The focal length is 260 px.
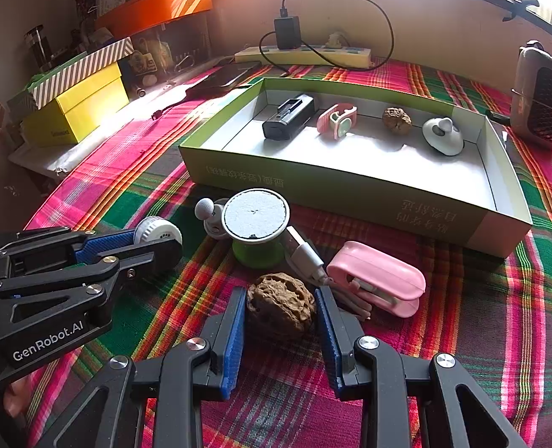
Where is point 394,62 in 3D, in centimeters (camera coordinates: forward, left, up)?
(40.6, -23.5, 32.4)

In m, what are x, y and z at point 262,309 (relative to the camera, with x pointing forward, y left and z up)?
(0.106, 0.006, -0.036)

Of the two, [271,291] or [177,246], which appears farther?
[177,246]

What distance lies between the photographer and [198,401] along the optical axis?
0.204 feet

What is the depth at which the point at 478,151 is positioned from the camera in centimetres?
19.4

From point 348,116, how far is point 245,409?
9.14 inches

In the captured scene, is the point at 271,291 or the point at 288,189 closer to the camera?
the point at 271,291

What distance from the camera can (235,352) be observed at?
83mm

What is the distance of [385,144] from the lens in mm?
207

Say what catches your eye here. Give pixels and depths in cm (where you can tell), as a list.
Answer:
- shallow green-sided box (335, 191): 14.9 cm
- speaker (544, 107)
- brown walnut (280, 305): 10.2 cm
- power strip (306, 55): 38.8 cm
- pink case (377, 277): 10.8 cm

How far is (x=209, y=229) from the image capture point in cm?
15.3

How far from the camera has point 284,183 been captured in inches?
6.28

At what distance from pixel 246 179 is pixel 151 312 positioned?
0.342 ft

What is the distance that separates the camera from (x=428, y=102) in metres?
0.20

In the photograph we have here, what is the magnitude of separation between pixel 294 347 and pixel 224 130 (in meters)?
0.18

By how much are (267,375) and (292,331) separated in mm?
28

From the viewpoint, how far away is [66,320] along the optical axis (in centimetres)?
6.4

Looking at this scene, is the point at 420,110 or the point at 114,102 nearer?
the point at 420,110
